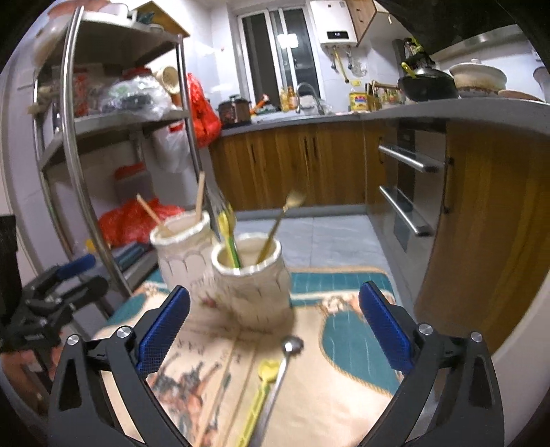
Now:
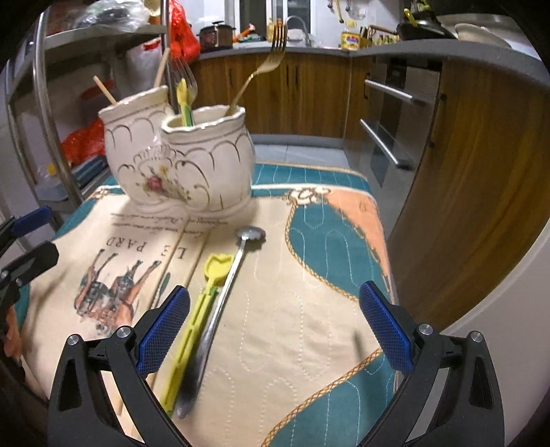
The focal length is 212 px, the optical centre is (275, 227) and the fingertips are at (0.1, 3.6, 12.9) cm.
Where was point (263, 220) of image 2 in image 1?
[300, 328]
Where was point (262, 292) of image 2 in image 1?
[303, 386]
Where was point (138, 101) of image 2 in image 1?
[189, 240]
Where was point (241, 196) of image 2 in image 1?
[282, 312]
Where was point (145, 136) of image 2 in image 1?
[198, 267]
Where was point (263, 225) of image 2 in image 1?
[301, 334]
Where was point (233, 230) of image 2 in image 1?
[277, 339]
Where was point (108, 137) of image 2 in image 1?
[164, 264]
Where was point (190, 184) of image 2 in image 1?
[242, 309]
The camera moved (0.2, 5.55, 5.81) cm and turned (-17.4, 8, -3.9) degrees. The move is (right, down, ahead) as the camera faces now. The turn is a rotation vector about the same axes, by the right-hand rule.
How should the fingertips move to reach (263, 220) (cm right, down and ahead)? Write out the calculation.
Same point in image 1: (300, 328)
Lens distortion: too large to triangulate
Depth by eye ≈ 20.6 cm
Right of the camera = (x − centre x) × depth / focal length = (263 − 275) × 20.6 / 212 = -1.2 cm
Down from the camera = (y − centre y) × depth / focal length = (220 − 227) × 20.6 / 212 = -0.7 cm
From the fingertips = (right, down, depth) − fingertips = (-1.2, -0.7, 20.6) − (0.1, 3.6, 12.9) = (-1.3, -4.3, 7.7) cm
Would the fingertips close on that exact spot? no
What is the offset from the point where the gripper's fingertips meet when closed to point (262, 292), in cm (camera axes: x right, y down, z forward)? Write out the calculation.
Same point in image 1: (303, 386)
Lens distortion: too large to triangulate
Depth by eye ≈ 14.9 cm
Right of the camera ≈ -1.0 cm
Down from the camera ≈ 4.7 cm
From the fingertips = (right, down, depth) − fingertips = (-1.0, 4.7, 14.9) − (0.1, 3.6, 12.9) = (-1.1, 1.1, 2.0) cm
Would the fingertips close on that exact spot? no
